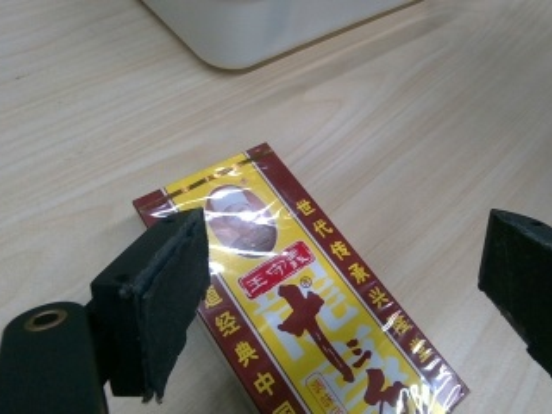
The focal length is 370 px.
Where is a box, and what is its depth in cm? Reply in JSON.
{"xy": [328, 351], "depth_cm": 11.8}
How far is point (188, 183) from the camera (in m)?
0.142
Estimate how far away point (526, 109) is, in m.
0.246
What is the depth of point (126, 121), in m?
0.181
